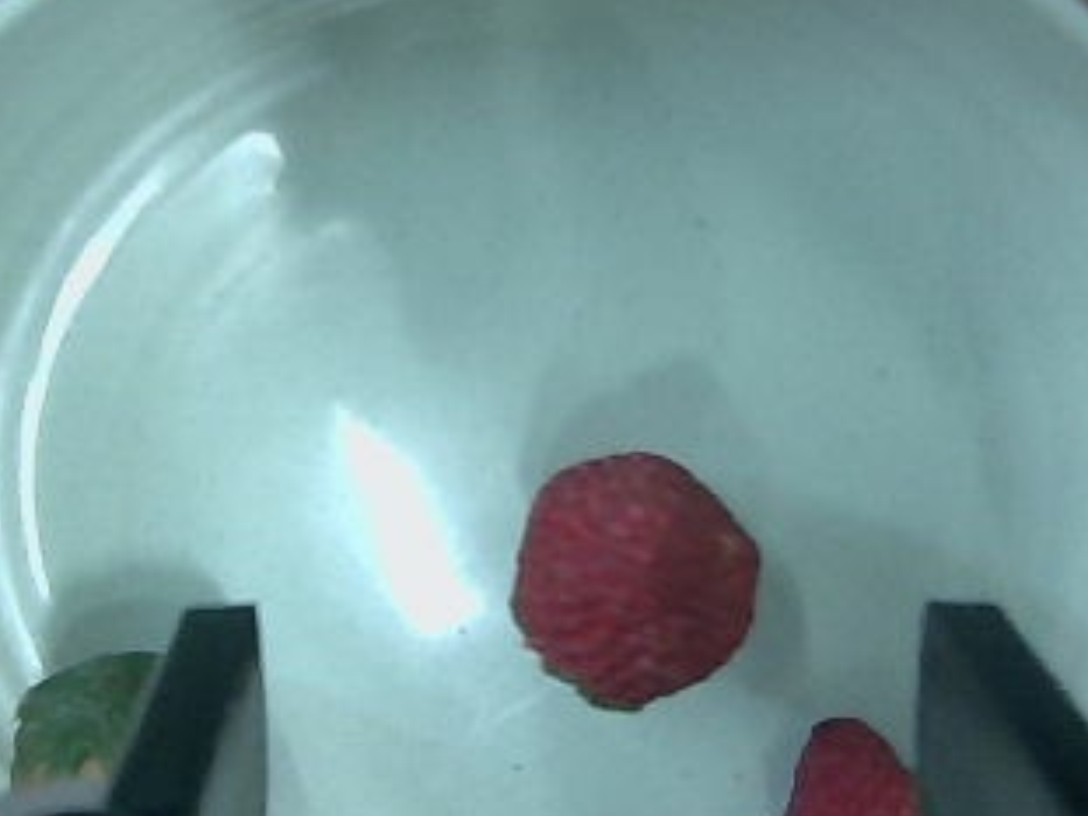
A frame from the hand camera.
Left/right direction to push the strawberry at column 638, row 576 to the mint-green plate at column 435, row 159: left.
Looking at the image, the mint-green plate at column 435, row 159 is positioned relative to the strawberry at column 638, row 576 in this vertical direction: up.
